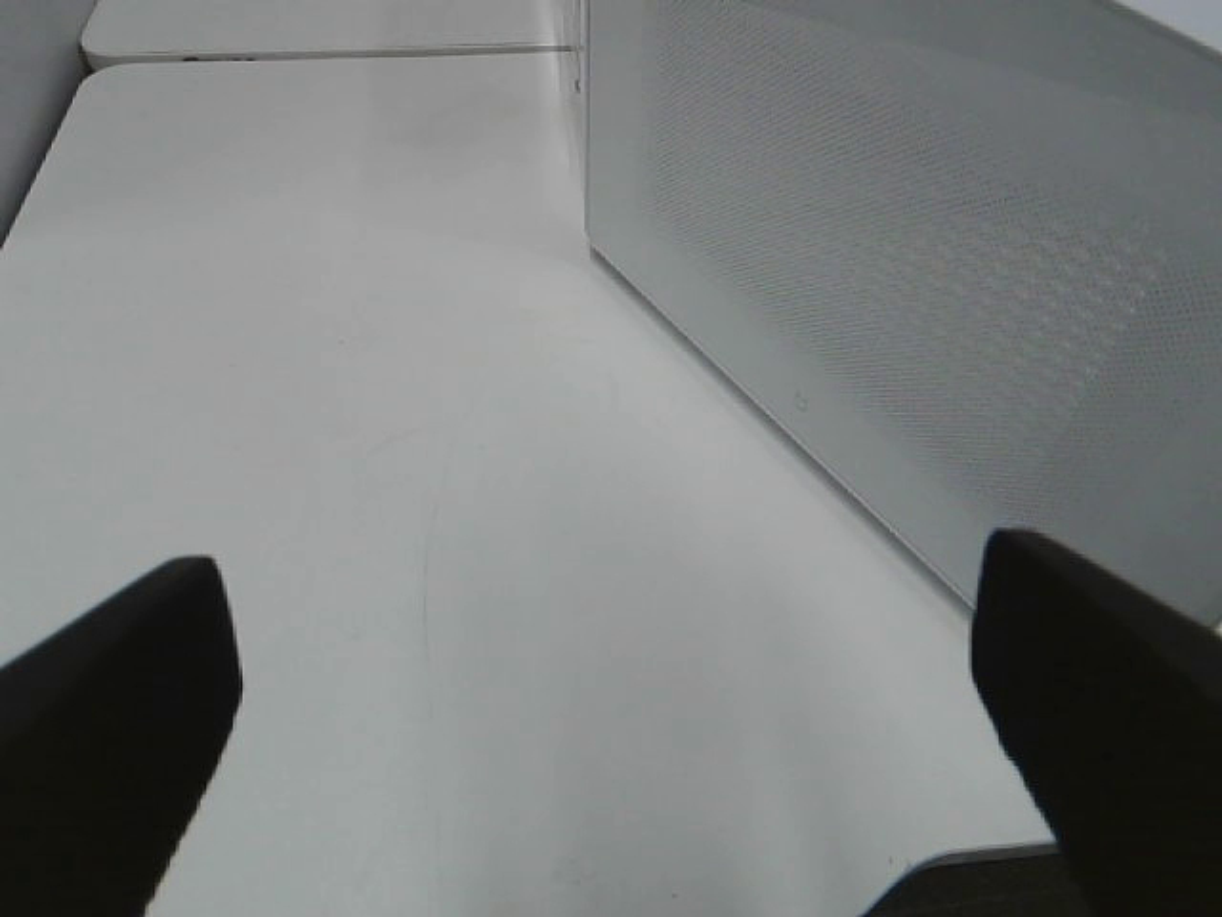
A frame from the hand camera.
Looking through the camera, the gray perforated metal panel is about 326mm away.
